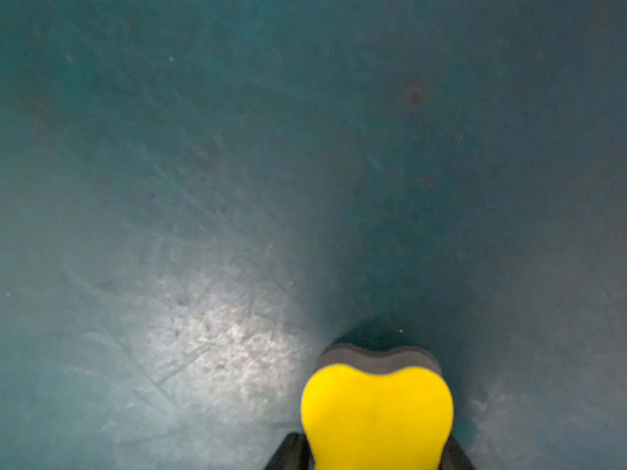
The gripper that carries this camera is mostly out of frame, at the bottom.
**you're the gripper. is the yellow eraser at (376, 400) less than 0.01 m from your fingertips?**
no

